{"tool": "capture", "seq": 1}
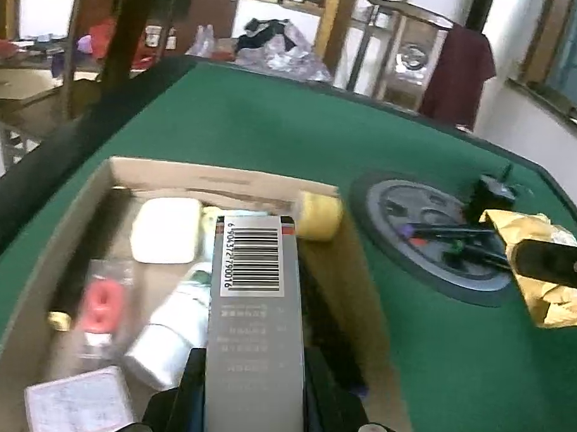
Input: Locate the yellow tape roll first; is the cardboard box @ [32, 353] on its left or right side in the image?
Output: left
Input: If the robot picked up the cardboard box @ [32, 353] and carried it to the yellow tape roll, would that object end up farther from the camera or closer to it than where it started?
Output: farther
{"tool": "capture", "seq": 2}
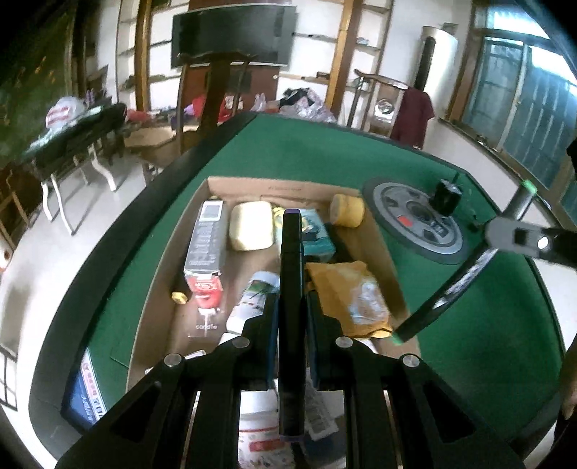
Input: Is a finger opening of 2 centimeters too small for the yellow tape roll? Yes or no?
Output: yes
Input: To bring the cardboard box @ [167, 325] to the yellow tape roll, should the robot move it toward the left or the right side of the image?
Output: right
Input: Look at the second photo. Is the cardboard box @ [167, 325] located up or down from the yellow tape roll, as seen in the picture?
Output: down
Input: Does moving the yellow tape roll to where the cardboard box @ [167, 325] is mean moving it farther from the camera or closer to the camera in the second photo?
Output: closer
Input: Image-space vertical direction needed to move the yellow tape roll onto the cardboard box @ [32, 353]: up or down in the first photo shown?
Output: down
